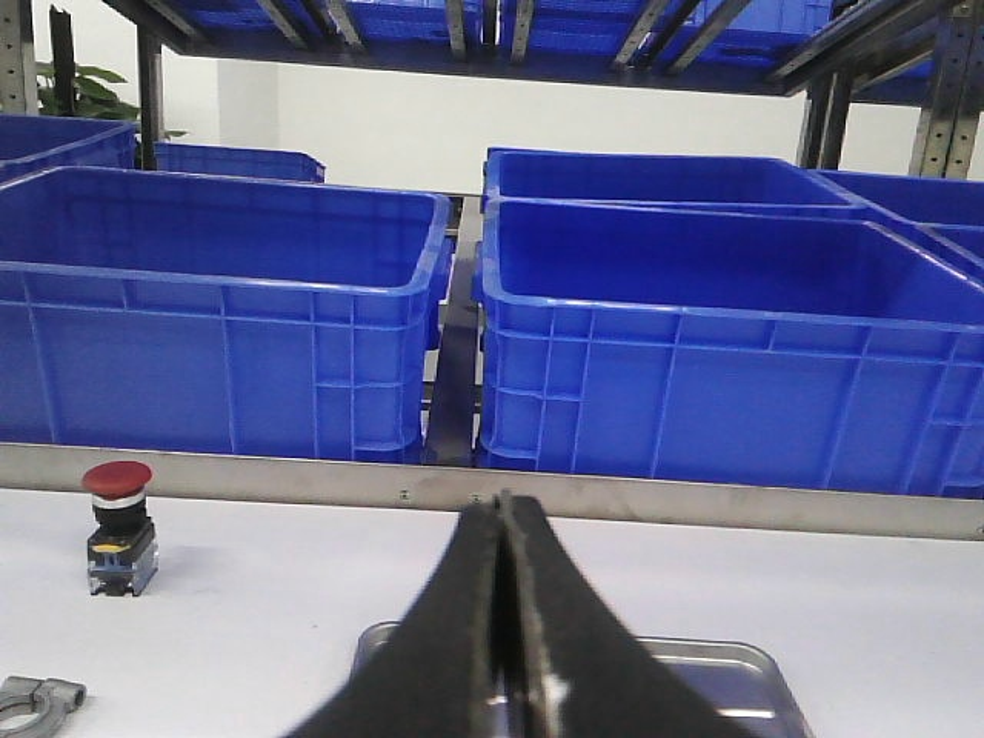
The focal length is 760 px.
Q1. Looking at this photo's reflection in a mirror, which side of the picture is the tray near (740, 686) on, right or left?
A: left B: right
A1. A

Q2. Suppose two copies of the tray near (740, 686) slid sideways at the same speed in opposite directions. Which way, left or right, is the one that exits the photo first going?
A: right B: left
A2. A

